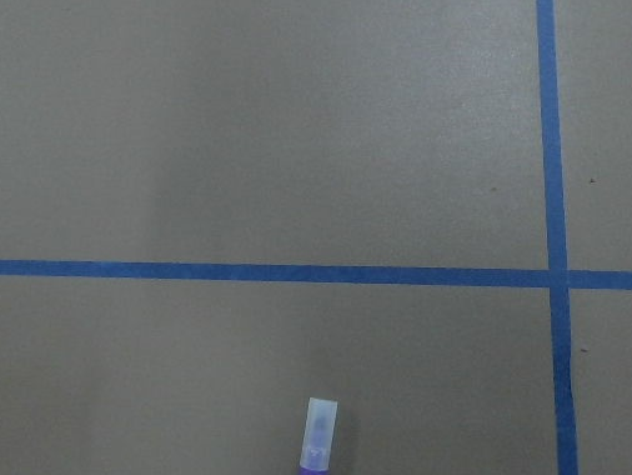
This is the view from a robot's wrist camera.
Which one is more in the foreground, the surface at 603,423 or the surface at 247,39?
surface at 603,423
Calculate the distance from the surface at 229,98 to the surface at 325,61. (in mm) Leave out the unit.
67
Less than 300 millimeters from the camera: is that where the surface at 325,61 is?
No.
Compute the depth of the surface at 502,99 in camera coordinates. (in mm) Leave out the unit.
348
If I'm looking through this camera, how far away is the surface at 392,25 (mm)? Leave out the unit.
369
